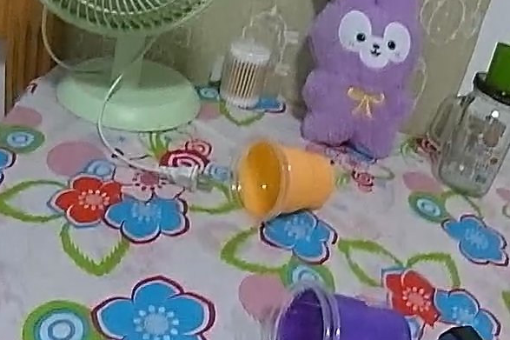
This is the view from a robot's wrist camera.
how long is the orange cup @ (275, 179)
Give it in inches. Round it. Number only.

4

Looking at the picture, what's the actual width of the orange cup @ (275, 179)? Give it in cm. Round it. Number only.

6

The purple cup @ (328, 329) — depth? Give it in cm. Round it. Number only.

30

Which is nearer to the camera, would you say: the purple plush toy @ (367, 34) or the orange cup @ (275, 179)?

orange cup

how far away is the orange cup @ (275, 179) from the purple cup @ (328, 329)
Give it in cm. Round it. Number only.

21

